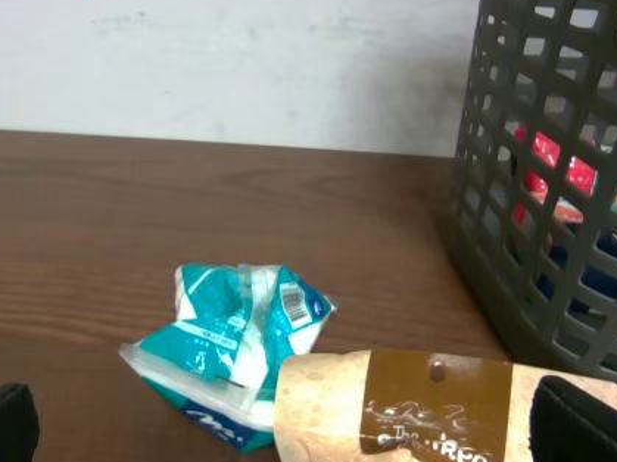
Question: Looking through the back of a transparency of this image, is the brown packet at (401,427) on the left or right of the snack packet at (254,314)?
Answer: Left

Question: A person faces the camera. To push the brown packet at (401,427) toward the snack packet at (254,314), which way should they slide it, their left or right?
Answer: Right

